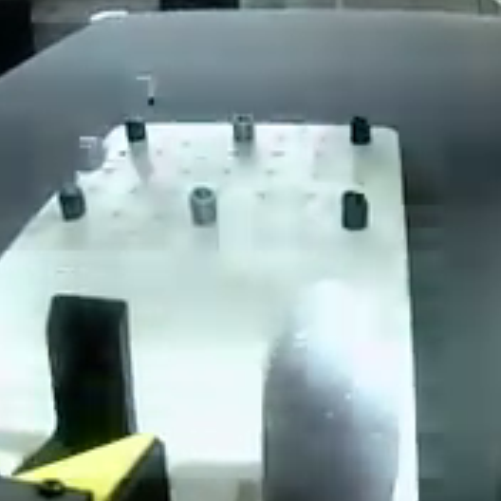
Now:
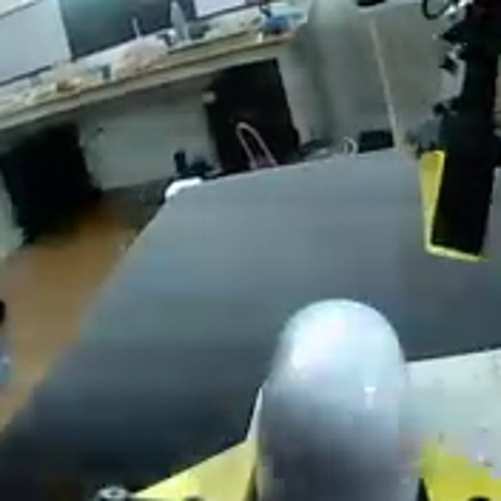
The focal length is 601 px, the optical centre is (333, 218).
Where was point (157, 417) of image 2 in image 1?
[15, 150]
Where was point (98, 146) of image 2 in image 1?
[48, 24]
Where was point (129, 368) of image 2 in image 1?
[5, 120]
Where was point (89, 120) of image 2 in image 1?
out of view
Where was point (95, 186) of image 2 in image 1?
hidden
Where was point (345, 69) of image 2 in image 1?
out of view
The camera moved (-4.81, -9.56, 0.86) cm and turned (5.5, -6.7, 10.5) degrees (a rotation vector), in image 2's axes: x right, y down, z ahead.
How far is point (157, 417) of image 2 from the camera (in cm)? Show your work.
Same point in image 1: (15, 150)
Lens distortion: too large to triangulate
Estimated depth ≈ 33.3 cm
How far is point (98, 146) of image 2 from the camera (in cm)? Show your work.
Same point in image 1: (48, 24)
Lens distortion: too large to triangulate
Estimated depth ≈ 299.5 cm
